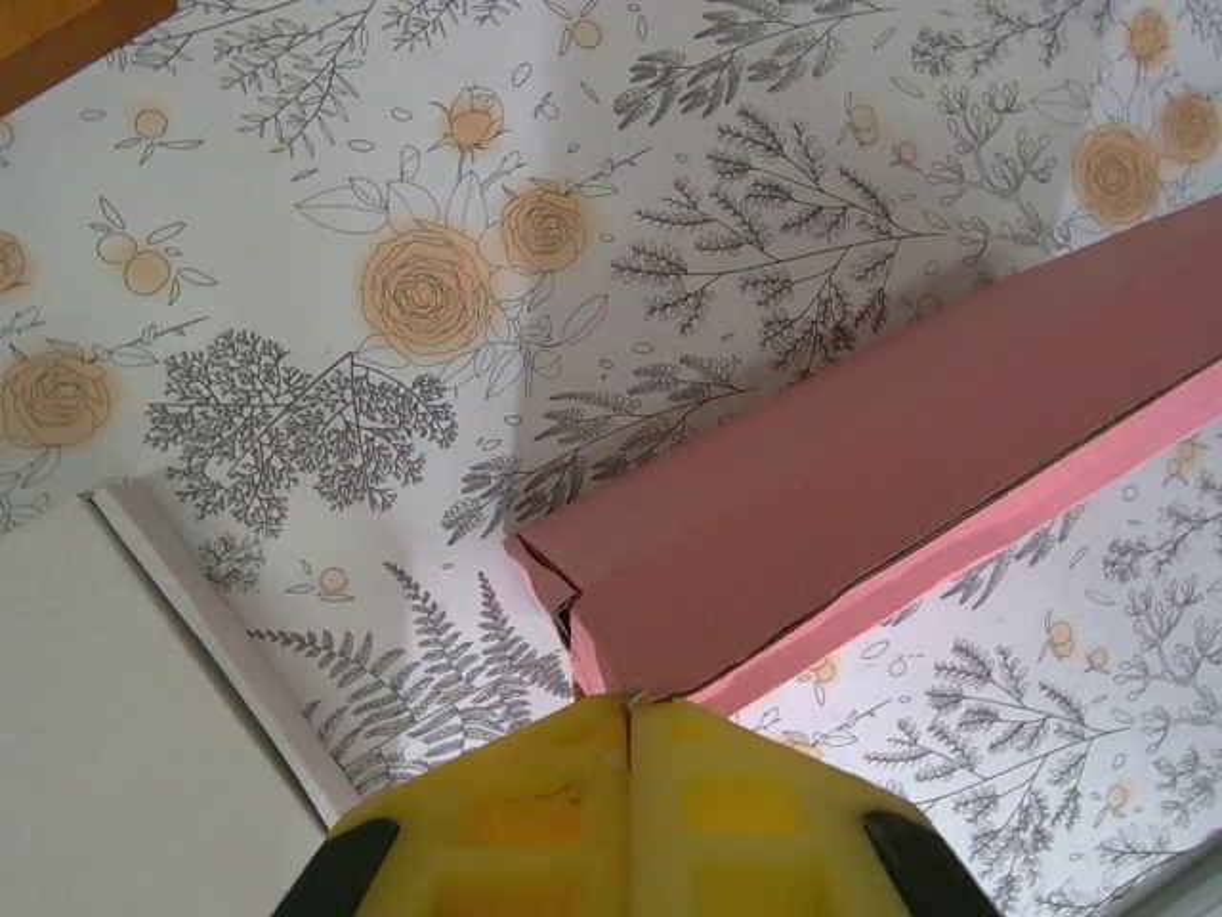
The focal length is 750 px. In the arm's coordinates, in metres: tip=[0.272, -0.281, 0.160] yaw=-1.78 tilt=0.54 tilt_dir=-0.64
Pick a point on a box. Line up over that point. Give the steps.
Box: pixel (860, 518)
Spot straight below the gripper: (517, 586)
Offset right in the image ≈ 0.044 m
Offset up in the image ≈ 0.026 m
Image right, in the arm's axes = (cos(yaw), sin(yaw)) = (cos(-1.78), sin(-1.78)) = (-0.208, -0.978)
Image up, in the arm's axes = (-sin(yaw), cos(yaw)) = (0.978, -0.208)
Move = offset right × image right + offset up × image up = 0.044 × (-0.208, -0.978) + 0.026 × (0.978, -0.208) = (0.016, -0.048) m
Goal = tip + move = (0.272, -0.281) + (0.016, -0.048) = (0.288, -0.329) m
Length of the move = √(0.016² + (-0.048)²) = 0.051 m
Lined up already (within 0.02 m)? 0.051 ≥ 0.02, so no
